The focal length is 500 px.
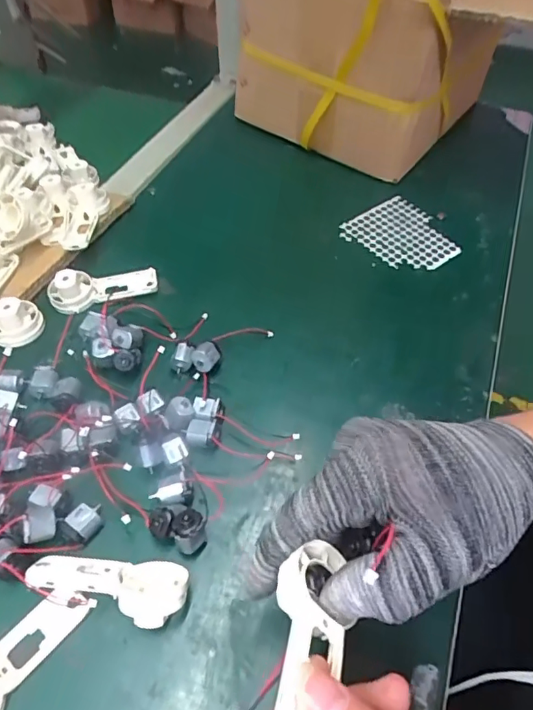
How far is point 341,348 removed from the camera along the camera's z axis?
1.421 ft

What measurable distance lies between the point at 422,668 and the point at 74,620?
20.6 centimetres

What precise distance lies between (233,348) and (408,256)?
0.212 m

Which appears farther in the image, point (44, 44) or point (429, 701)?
point (44, 44)

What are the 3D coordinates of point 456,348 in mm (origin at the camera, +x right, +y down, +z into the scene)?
(165, -5, 435)

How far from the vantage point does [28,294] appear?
1.451 feet

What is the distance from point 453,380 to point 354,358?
0.273 feet

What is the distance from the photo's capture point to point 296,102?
57.3 cm

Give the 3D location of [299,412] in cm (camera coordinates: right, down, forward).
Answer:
(2.6, 4.6, 39.7)

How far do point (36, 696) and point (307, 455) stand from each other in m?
0.218

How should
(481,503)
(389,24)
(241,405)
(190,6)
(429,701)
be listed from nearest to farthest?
1. (481,503)
2. (429,701)
3. (241,405)
4. (389,24)
5. (190,6)

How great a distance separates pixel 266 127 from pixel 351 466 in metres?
0.533

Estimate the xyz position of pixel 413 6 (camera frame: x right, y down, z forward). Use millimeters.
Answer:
(126, -298, 431)

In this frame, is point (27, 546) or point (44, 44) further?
point (44, 44)

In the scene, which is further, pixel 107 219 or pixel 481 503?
pixel 107 219

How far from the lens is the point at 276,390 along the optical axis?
0.410m

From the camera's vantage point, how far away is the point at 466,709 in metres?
0.367

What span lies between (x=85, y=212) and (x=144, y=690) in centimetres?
39.9

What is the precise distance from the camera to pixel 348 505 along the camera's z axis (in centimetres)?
22.7

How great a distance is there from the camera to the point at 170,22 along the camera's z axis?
6.265 feet

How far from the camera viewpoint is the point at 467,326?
17.79 inches

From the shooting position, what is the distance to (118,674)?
0.285 meters

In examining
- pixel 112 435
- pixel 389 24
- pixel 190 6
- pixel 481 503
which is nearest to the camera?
pixel 481 503
